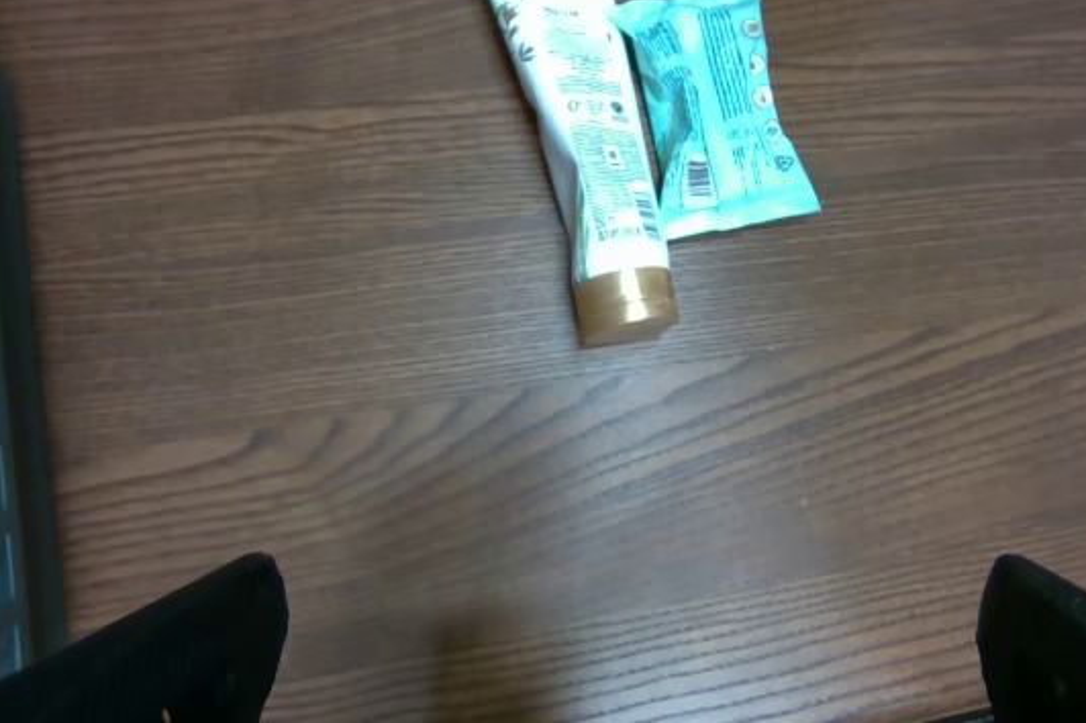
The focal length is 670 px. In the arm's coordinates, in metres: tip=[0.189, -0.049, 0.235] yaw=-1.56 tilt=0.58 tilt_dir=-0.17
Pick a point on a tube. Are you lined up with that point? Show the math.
Tube: pixel (562, 35)
Going straight down, the gripper lands at: (561, 478)
Offset right in the picture ≈ -0.006 m
Offset up in the picture ≈ 0.220 m
Picture right, in the arm's axes = (cos(yaw), sin(yaw)) = (cos(-1.56), sin(-1.56)) = (0.011, -1.000)
Picture up, in the arm's axes = (-sin(yaw), cos(yaw)) = (1.000, 0.011)
Move = offset right × picture right + offset up × picture up = -0.006 × (0.011, -1.000) + 0.220 × (1.000, 0.011) = (0.220, 0.008) m
Goal = tip + move = (0.189, -0.049) + (0.220, 0.008) = (0.409, -0.041) m
Distance to move = √(0.220² + 0.008²) = 0.220 m
Lined up (within 0.02 m)? 0.220 ≥ 0.02, so no
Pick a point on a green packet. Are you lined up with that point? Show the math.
Green packet: pixel (737, 184)
Going straight down, the gripper lands at: (561, 478)
Offset right in the picture ≈ 0.087 m
Offset up in the picture ≈ 0.151 m
Picture right, in the arm's axes = (cos(yaw), sin(yaw)) = (cos(-1.56), sin(-1.56)) = (0.011, -1.000)
Picture up, in the arm's axes = (-sin(yaw), cos(yaw)) = (1.000, 0.011)
Move = offset right × picture right + offset up × picture up = 0.087 × (0.011, -1.000) + 0.151 × (1.000, 0.011) = (0.152, -0.085) m
Goal = tip + move = (0.189, -0.049) + (0.152, -0.085) = (0.341, -0.134) m
Distance to move = √(0.152² + (-0.085)²) = 0.174 m
Lined up (within 0.02 m)? 0.174 ≥ 0.02, so no
